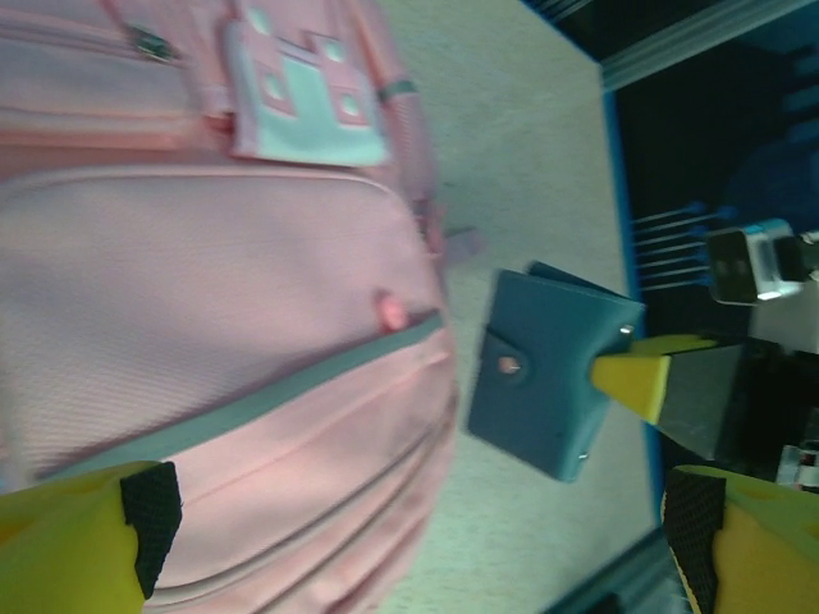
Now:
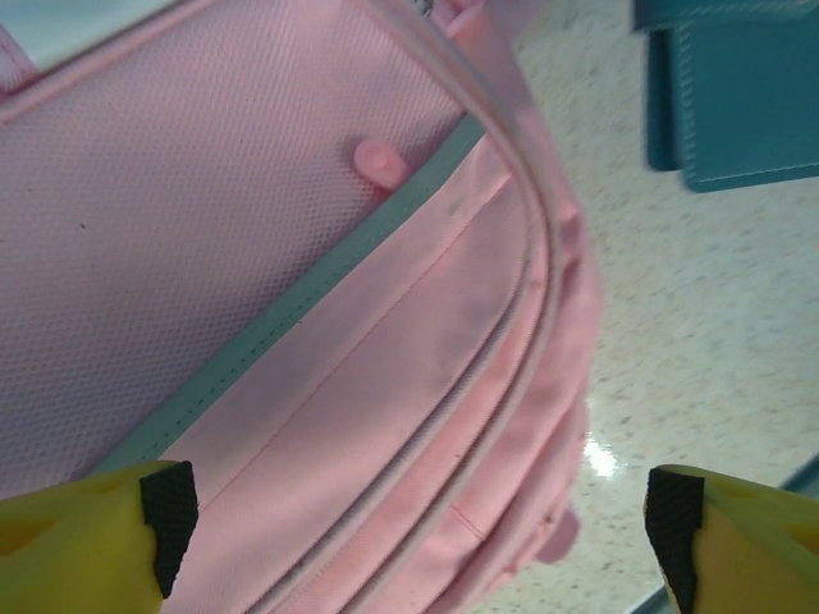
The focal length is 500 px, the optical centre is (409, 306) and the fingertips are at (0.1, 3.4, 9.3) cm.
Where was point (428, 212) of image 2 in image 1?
[408, 353]
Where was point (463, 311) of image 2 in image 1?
[408, 419]
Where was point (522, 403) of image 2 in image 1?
[404, 500]
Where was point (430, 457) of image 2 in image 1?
[357, 509]
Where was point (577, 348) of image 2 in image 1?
[437, 478]
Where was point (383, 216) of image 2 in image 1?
[385, 342]
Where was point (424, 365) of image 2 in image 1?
[383, 440]
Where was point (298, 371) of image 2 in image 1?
[319, 412]
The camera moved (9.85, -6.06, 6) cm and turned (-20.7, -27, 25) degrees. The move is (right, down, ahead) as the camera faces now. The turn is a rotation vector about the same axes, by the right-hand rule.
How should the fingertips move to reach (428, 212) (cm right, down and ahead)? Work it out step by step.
Match in image 1: (408, 353)
Lens distortion: small
Without the rotation = (408, 353) rotated by (20.7, 27, -25) degrees = (642, 103)
Disparity in x = 642 − 428 = 214 px
Pixels from centre = 642 − 409 = 233 px
Depth = (focal length × move right − pixels from centre × move ahead) / disparity = (500 × 9.85 − 233 × 6) / 214 = (4925 − 1398) / 214 = 3527 / 214 = 16.5 cm
Right of the camera = (x − centre x) × depth / focal length = (428 − 409) × 16.5 / 500 = 0.6 cm
Down from the camera = (y − centre y) × depth / focal length = (212 − 306) × 16.5 / 500 = -3.1 cm
From the fingertips = (right, down, depth) − fingertips = (0.6, -3.1, 16.5) − (0.1, 3.4, 9.3) = (0.5, -6.5, 7.2) cm
Between the fingers? no
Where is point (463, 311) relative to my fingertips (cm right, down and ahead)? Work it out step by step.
Match in image 1: (408, 419)
Lens distortion: small
Without the rotation = (408, 419) rotated by (20.7, 27, -25) degrees = (670, 173)
Disparity in x = 670 − 463 = 207 px
Pixels from centre = 670 − 409 = 261 px
Depth = (focal length × move right − pixels from centre × move ahead) / disparity = (500 × 9.85 − 261 × 6) / 207 = (4925 − 1566) / 207 = 3359 / 207 = 16.2 cm
Right of the camera = (x − centre x) × depth / focal length = (463 − 409) × 16.2 / 500 = 1.7 cm
Down from the camera = (y − centre y) × depth / focal length = (311 − 306) × 16.2 / 500 = 0.2 cm
From the fingertips = (right, down, depth) − fingertips = (1.7, 0.2, 16.2) − (0.1, 3.4, 9.3) = (1.6, -3.2, 6.9) cm
Between the fingers? no
